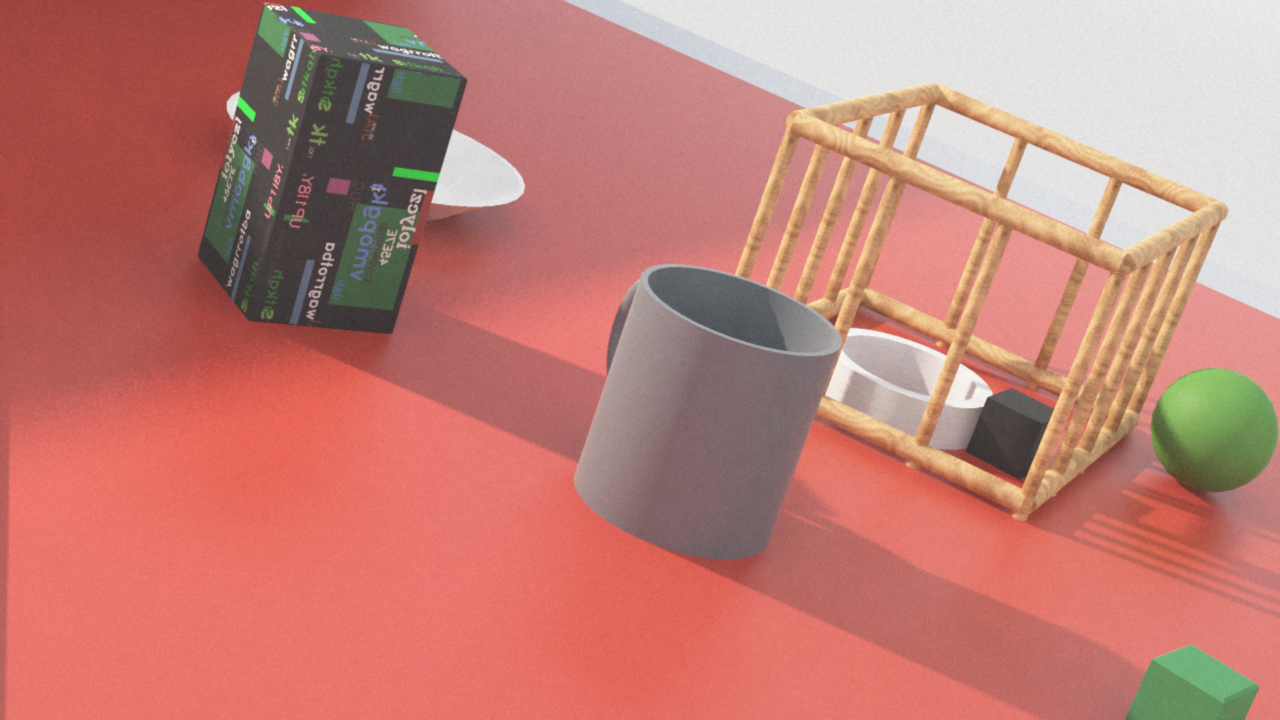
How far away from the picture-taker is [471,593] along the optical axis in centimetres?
83.5

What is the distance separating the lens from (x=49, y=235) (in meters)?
1.033

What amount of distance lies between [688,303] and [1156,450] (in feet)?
1.152

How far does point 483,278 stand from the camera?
1167 millimetres

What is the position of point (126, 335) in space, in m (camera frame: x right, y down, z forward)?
(-0.218, -0.010, 0.956)

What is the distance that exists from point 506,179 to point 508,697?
548mm

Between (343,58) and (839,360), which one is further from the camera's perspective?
(839,360)

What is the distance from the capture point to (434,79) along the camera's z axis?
1.002 meters

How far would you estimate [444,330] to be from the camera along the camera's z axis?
108.0 centimetres

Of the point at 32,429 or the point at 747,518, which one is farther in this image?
the point at 747,518

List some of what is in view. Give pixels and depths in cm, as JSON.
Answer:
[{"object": "mug", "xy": [704, 410], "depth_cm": 90.6}]

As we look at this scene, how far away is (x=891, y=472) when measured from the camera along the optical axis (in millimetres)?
1092

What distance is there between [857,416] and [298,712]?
0.457 meters

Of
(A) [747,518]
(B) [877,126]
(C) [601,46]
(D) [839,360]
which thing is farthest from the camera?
(B) [877,126]

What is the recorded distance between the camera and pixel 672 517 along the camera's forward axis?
922mm

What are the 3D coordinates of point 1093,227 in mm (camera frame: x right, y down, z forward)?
(253, -74, 1255)

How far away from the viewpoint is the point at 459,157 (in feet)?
4.274

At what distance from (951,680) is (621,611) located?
0.457ft
